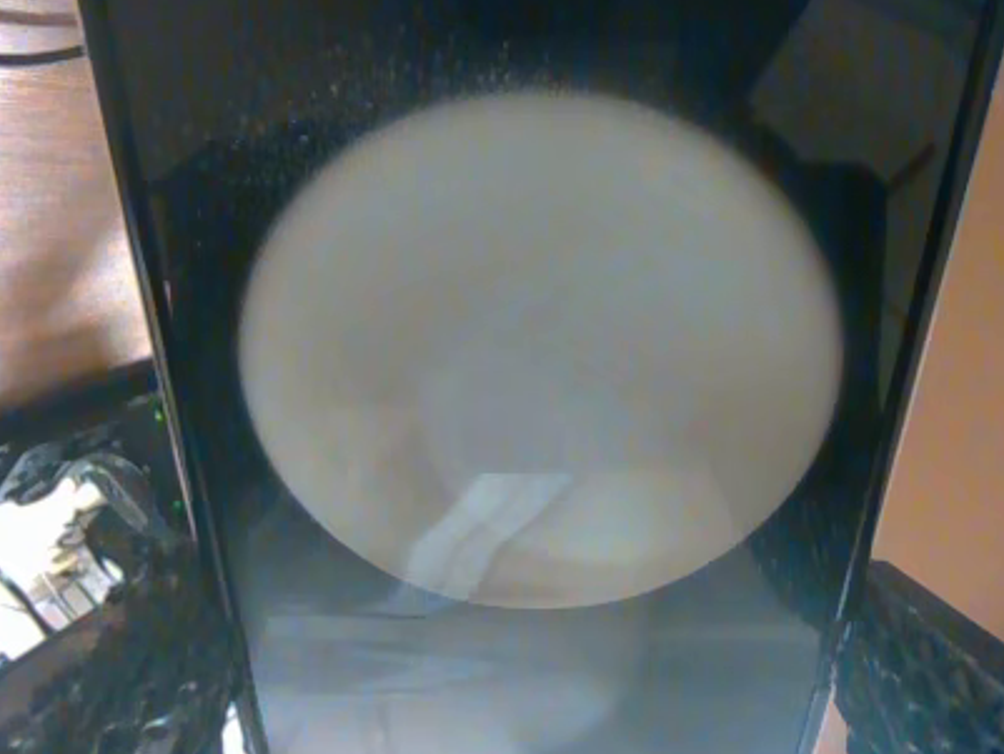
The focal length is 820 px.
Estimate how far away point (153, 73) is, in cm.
6.8
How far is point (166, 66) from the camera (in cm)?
6.8
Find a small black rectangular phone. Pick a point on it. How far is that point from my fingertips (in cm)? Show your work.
Where the fingertips would meet: pixel (541, 600), depth ~ 9.5 cm
Small black rectangular phone: pixel (544, 108), depth ~ 6.9 cm
Forward = object depth - fingertip depth = 6.9 - 9.5 = -2.6 cm
Right of the fingertips ~ 0.1 cm
Down from the fingertips ~ -5.1 cm
Total distance = sqrt(forward**2 + right**2 + down**2) = sqrt((-2.6)**2 + 0.1**2 + (-5.1)**2) = 5.7 cm
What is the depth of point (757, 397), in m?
0.079
